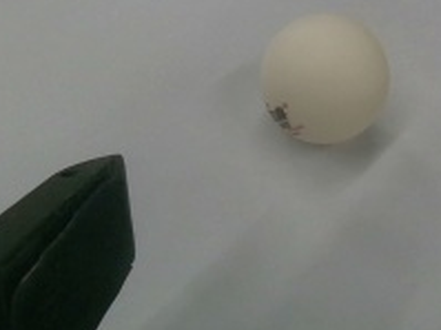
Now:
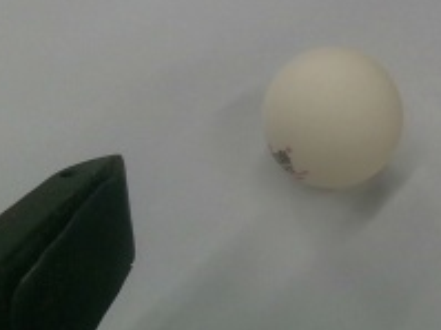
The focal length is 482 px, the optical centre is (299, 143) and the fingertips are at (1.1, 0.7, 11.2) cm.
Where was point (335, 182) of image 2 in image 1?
[330, 138]
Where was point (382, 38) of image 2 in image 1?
[371, 15]
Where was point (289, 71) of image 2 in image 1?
[284, 36]
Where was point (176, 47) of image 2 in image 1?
[177, 27]
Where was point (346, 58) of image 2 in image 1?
[337, 23]
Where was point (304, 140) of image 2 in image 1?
[300, 98]
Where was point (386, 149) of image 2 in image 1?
[375, 105]
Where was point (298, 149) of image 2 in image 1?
[294, 105]
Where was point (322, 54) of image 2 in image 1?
[315, 19]
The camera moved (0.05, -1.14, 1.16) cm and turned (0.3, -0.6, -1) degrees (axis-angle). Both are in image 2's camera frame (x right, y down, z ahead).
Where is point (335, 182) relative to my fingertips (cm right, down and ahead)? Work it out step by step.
Match in image 1: (330, 138)
Lens distortion: small
Corrected for the turn = (330, 138) rotated by (-0.3, 0.6, 1) degrees = (335, 141)
Parallax in y = 141 − 182 = -41 px
Pixels from centre = 141 − 143 = -2 px
Depth = (focal length × move down − pixels from centre × move ahead) / parallax = (482 × (-1.14) − (-2) × 1.16) / (-41) = (-549.48 − (-2.32)) / (-41) = -547.16 / (-41) = 13.3 cm
Right of the camera = (x − centre x) × depth / focal length = (335 − 299) × 13.3 / 482 = 1.0 cm
Down from the camera = (y − centre y) × depth / focal length = (182 − 143) × 13.3 / 482 = 1.1 cm
From the fingertips = (right, down, depth) − fingertips = (1.0, 1.1, 13.3) − (1.1, 0.7, 11.2) = (-0.1, 0.4, 2.1) cm
Between the fingers? no
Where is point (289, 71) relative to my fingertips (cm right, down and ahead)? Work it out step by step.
Match in image 1: (284, 36)
Lens distortion: small
Corrected for the turn = (284, 36) rotated by (-0.3, 0.6, 1) degrees = (291, 38)
Parallax in y = 38 − 71 = -33 px
Pixels from centre = 38 − 143 = -105 px
Depth = (focal length × move down − pixels from centre × move ahead) / parallax = (482 × (-1.14) − (-105) × 1.16) / (-33) = (-549.48 − (-121.8)) / (-33) = -427.68 / (-33) = 13.0 cm
Right of the camera = (x − centre x) × depth / focal length = (289 − 299) × 13.0 / 482 = -0.3 cm
Down from the camera = (y − centre y) × depth / focal length = (71 − 143) × 13.0 / 482 = -1.9 cm
From the fingertips = (right, down, depth) − fingertips = (-0.3, -1.9, 13.0) − (1.1, 0.7, 11.2) = (-1.4, -2.6, 1.8) cm
Between the fingers? no
